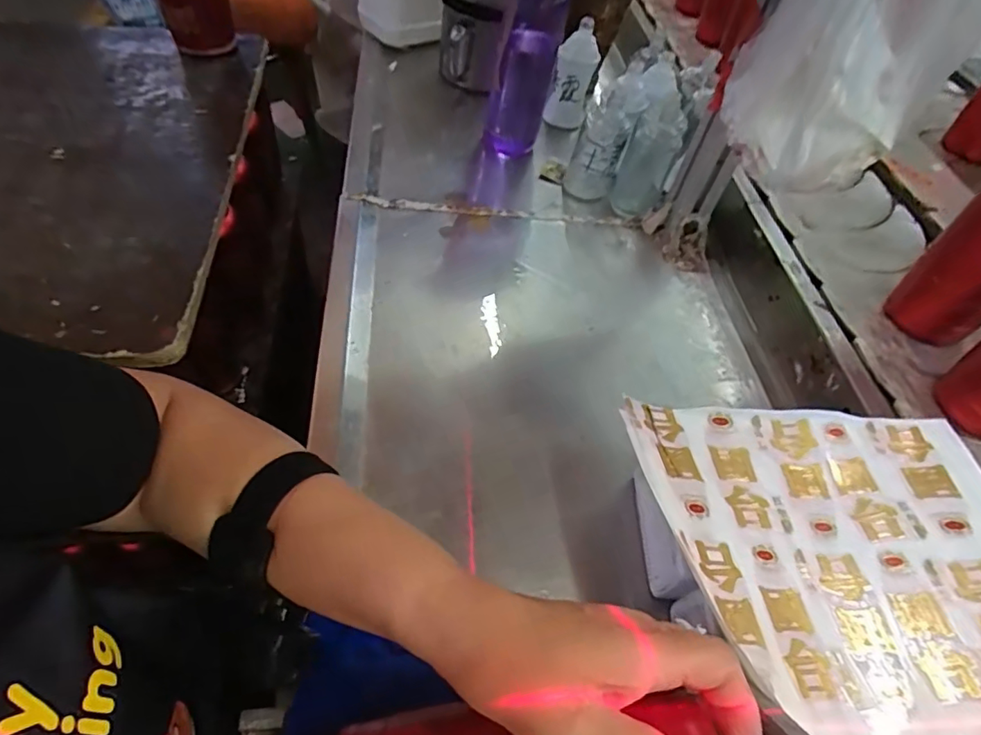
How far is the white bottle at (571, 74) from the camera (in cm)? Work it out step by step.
Opposite edges: (589, 18), (560, 130)
Physical size ≈ 15.0 cm
Apparent size = √((589 − 560)² + (130 − 18)²) = 116 px
Focal length ≈ 530 px
Distance = focal length × physical size ÷ apparent size = 530 × 15.0 ÷ 116 = 68.5 cm
